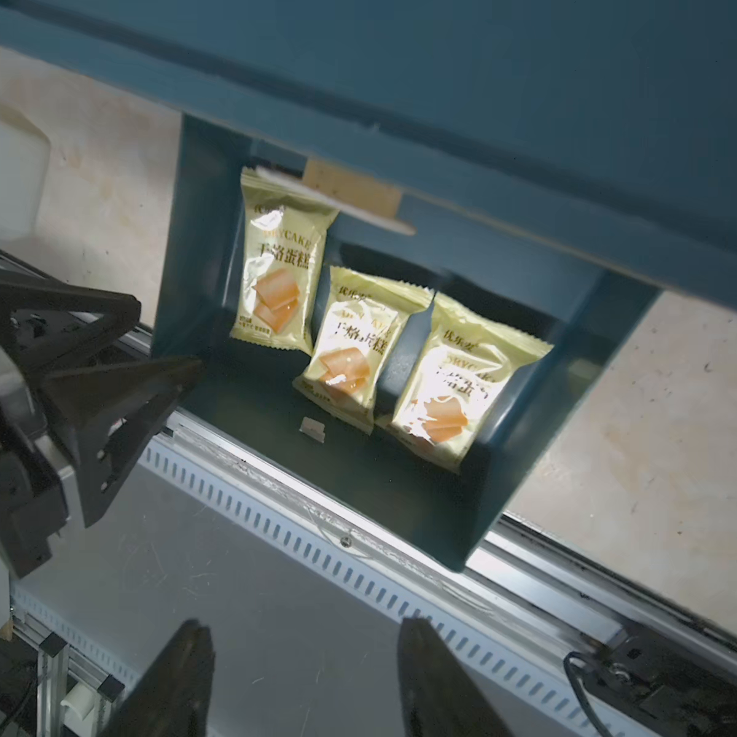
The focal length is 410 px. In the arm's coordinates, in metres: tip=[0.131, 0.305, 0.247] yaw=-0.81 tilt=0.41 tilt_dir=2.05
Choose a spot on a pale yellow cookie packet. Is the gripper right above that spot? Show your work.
Pale yellow cookie packet: at (472, 357)
Where the gripper would land: (425, 391)
Offset right in the image ≈ 0.020 m
Offset up in the image ≈ 0.021 m
Image right, in the arm's axes = (cos(yaw), sin(yaw)) = (cos(-0.81), sin(-0.81)) = (0.689, -0.724)
Image up, in the arm's axes = (-sin(yaw), cos(yaw)) = (0.724, 0.689)
Move = offset right * image right + offset up * image up = 0.020 * (0.689, -0.724) + 0.021 * (0.724, 0.689) = (0.029, 0.000) m
New position = tip + move = (0.131, 0.305) + (0.029, 0.000) = (0.160, 0.305) m
Distance to move = sqrt(0.029^2 + 0.000^2) = 0.029 m
Lined up (within 0.02 m)? 0.029 >= 0.02, so no
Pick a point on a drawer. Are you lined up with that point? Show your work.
Drawer: at (542, 293)
Where the gripper would land: (425, 391)
Offset right in the image ≈ 0.047 m
Offset up in the image ≈ 0.049 m
Image right, in the arm's axes = (cos(yaw), sin(yaw)) = (cos(-0.81), sin(-0.81)) = (0.689, -0.724)
Image up, in the arm's axes = (-sin(yaw), cos(yaw)) = (0.724, 0.689)
Move = offset right * image right + offset up * image up = 0.047 * (0.689, -0.724) + 0.049 * (0.724, 0.689) = (0.068, 0.000) m
New position = tip + move = (0.131, 0.305) + (0.068, 0.000) = (0.199, 0.305) m
Distance to move = sqrt(0.068^2 + 0.000^2) = 0.068 m
Lined up (within 0.02 m)? 0.068 >= 0.02, so no
